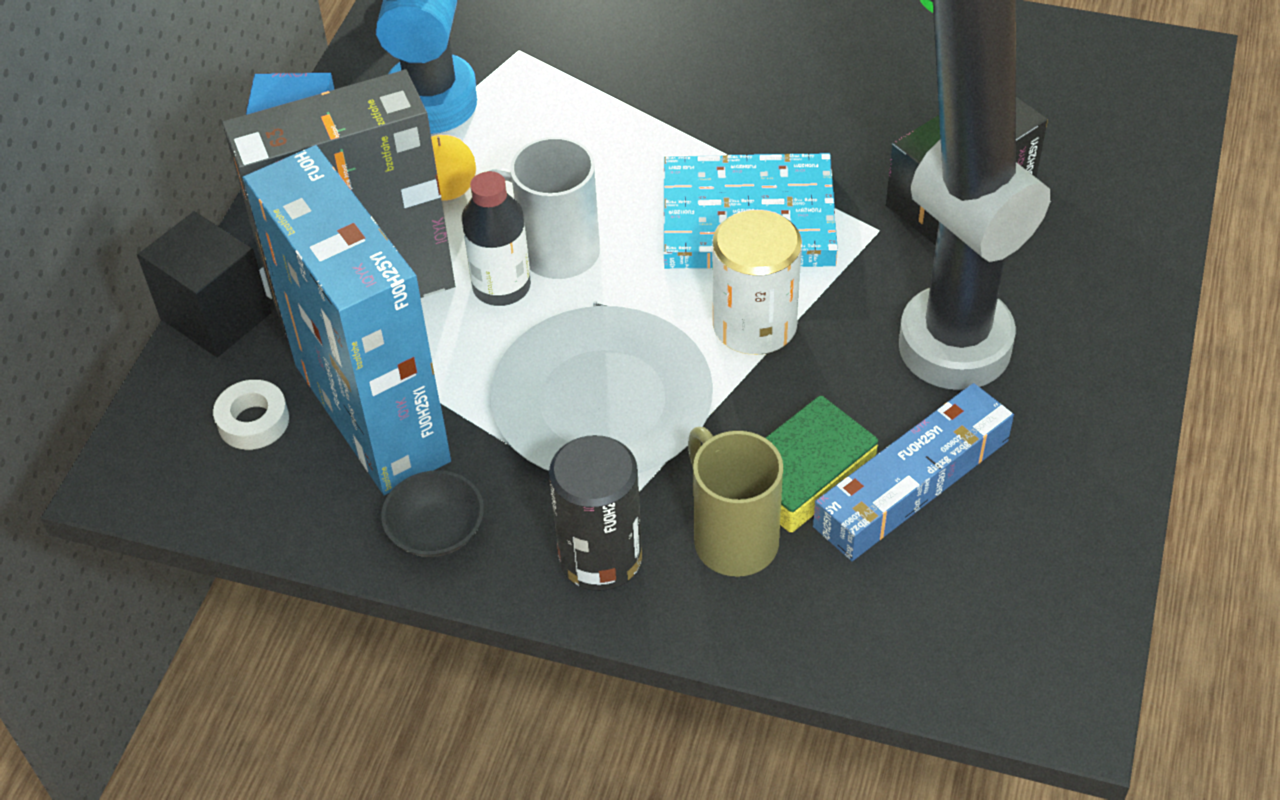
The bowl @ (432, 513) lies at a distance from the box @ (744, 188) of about 0.43 meters.
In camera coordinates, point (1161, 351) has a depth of 1.54 meters.
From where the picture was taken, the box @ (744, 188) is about 1.65 meters away.
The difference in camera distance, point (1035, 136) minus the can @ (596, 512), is 0.30 meters.
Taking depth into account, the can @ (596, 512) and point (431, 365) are 0.18 meters apart.
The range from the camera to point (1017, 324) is 1.57 meters.
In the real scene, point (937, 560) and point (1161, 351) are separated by 0.30 meters, point to point.
